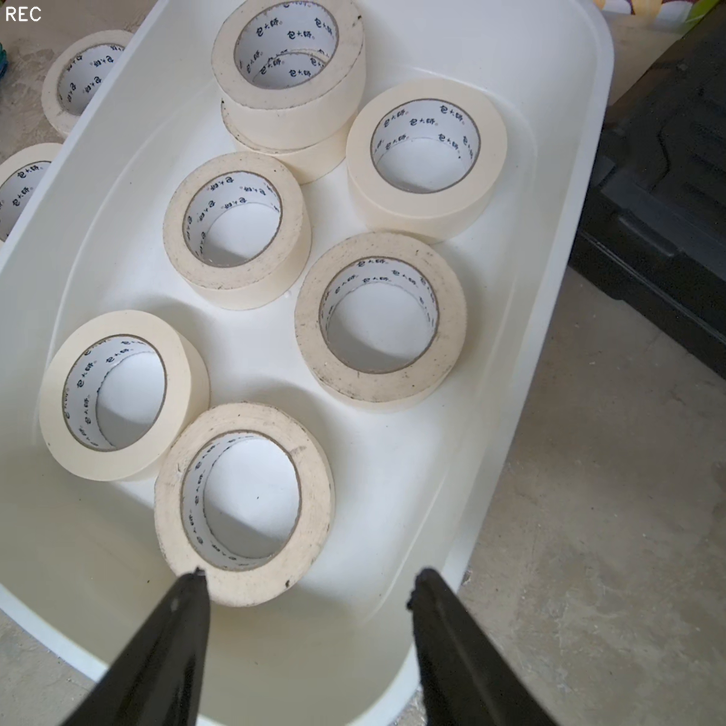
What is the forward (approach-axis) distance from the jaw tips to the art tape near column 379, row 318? 23.4 cm
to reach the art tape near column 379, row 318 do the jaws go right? yes
